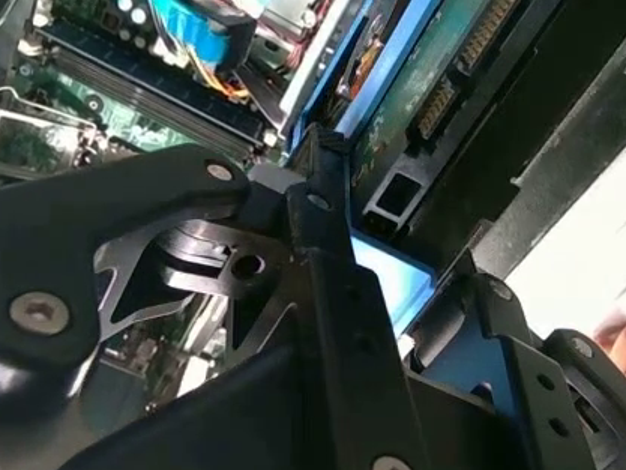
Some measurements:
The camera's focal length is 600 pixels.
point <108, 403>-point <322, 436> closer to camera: point <322, 436>
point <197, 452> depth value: 6.5 centimetres
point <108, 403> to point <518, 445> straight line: 37.6 centimetres
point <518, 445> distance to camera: 8.0 centimetres
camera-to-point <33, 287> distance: 7.1 centimetres
